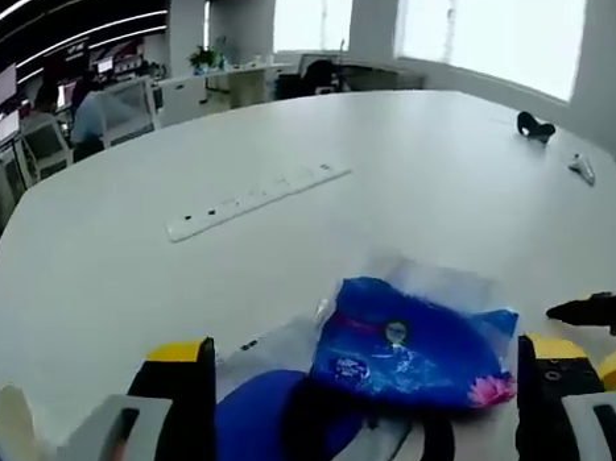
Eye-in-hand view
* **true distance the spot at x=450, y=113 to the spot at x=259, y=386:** 3 feet
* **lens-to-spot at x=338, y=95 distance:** 3 feet
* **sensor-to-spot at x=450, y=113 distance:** 3 feet
